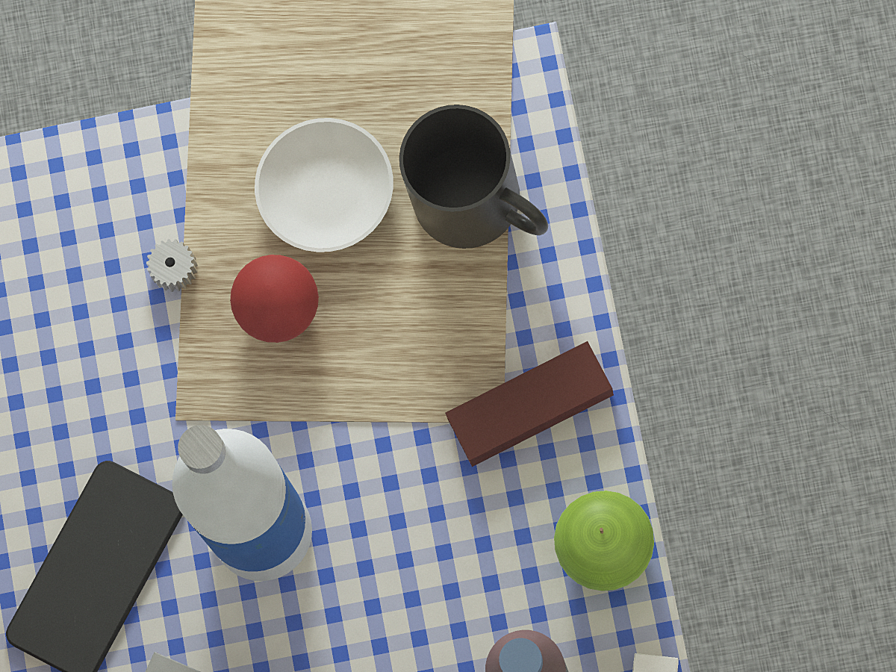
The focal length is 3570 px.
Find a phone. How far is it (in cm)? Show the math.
Pixel: (95, 570)
Opposite edges: (45, 662), (145, 478)
Apparent size = sqrt((145 - 45)^2 + (662 - 478)^2) = 209 px
Actual size: about 15.8 cm
Depth = focal length * actual size / apparent size = 3570 * 15.8 / 209 = 269.9 cm
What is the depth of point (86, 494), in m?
2.702
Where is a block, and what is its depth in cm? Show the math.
Pixel: (529, 403)
Opposite edges: (458, 439), (601, 367)
Apparent size = sqrt((601 - 458)^2 + (439 - 367)^2) = 160 px
Actual size: about 12.0 cm
Depth = focal length * actual size / apparent size = 3570 * 12.0 / 160 = 267.8 cm
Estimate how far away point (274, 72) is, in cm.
277.8
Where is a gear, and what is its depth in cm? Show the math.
Pixel: (168, 258)
Opposite edges: (158, 245), (186, 286)
Apparent size = sqrt((186 - 158)^2 + (286 - 245)^2) = 50 px
Actual size: about 3.9 cm
Depth = focal length * actual size / apparent size = 3570 * 3.9 / 50 = 278.5 cm
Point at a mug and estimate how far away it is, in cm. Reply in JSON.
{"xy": [464, 178], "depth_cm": 273.9}
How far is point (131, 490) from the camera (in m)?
2.700
